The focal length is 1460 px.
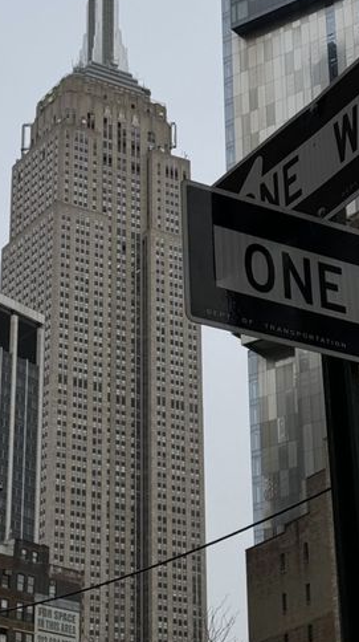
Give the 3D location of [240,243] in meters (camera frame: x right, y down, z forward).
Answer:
(0.21, -0.27, 4.99)

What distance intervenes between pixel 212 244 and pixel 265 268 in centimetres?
20

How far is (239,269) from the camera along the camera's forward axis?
4.93 metres

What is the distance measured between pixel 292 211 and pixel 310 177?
30cm

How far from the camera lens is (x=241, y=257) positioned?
195 inches

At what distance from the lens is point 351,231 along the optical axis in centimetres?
519

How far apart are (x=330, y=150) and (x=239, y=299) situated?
83 centimetres

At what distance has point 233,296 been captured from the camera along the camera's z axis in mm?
4889

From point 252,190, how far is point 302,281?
673mm

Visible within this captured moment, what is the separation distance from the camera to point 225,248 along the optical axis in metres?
4.97

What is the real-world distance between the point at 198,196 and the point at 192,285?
1.11 feet

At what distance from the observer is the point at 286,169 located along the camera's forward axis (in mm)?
5489

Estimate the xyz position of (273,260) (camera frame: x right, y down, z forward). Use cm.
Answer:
(32, -21, 500)

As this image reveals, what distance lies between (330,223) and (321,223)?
0.12ft

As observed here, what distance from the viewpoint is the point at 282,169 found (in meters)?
5.50

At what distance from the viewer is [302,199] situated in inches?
211

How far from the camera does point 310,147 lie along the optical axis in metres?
5.46

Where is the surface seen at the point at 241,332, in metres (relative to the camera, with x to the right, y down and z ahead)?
(0.21, 0.04, 4.91)
